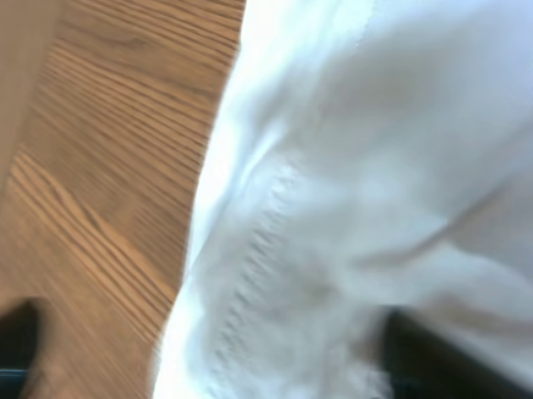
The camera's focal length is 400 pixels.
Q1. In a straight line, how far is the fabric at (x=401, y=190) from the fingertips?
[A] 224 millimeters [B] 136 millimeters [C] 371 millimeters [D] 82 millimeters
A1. D

